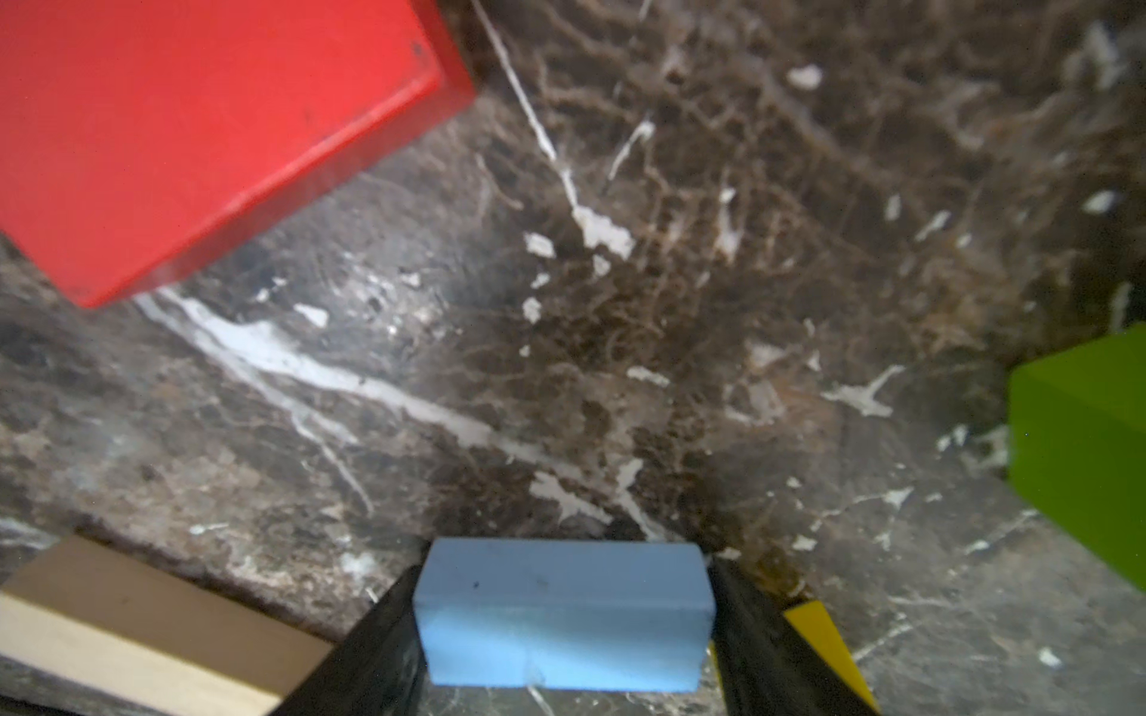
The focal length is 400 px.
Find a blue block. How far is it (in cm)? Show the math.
Position in the image: (531, 613)
Edge pixels: (415, 611), (713, 618)
Apparent span = √((713 − 415)² + (618 − 611)²) = 298 px
True span ≈ 6.0 cm
Distance from the camera = focal length × true span ÷ apparent span = 400 × 6.0 ÷ 298 = 8.1 cm
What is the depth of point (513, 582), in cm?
8.3
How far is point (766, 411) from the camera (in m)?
0.078
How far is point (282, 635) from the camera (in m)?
0.104
